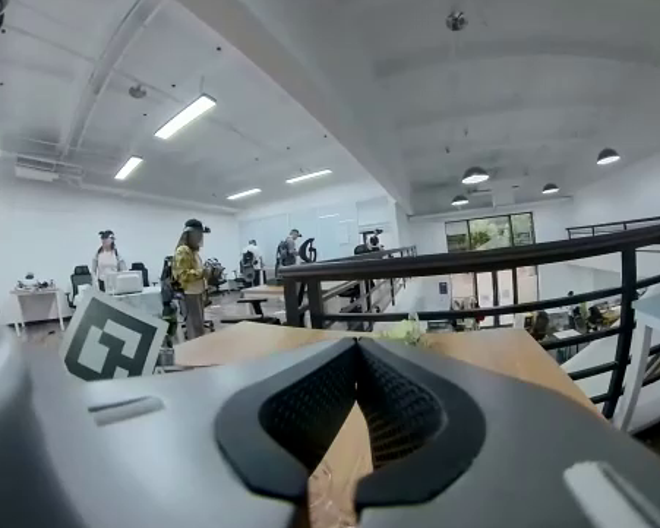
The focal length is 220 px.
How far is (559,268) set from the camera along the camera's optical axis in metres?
4.766

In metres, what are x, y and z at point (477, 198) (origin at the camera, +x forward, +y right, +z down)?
(5.573, 4.453, -1.924)

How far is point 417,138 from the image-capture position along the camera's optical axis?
4.295 m

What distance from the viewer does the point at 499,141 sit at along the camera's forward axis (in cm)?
401.7

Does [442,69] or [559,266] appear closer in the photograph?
[442,69]

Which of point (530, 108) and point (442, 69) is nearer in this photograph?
point (442, 69)

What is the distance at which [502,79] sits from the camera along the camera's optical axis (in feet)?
7.027

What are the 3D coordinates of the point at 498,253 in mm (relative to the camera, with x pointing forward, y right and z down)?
(673, 613, -23)

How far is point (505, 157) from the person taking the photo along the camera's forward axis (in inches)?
187.27

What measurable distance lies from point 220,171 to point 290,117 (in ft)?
10.523

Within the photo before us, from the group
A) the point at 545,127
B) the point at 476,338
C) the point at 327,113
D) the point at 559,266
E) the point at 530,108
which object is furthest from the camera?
the point at 559,266

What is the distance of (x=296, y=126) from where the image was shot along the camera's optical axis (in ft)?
13.113

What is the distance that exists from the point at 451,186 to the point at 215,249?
778.5cm

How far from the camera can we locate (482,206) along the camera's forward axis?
5571 millimetres

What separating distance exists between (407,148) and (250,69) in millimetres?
3941

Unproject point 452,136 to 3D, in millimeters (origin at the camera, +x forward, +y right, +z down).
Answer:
(4097, 2811, -2928)

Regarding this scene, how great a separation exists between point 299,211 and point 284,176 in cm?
121.6

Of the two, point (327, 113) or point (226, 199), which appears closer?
point (327, 113)

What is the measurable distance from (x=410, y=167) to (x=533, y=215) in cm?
411.4

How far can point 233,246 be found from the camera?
7.465m

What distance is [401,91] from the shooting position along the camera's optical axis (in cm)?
284.7

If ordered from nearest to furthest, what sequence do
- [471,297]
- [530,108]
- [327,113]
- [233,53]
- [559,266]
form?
[327,113]
[233,53]
[530,108]
[559,266]
[471,297]

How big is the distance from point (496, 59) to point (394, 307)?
409.3cm
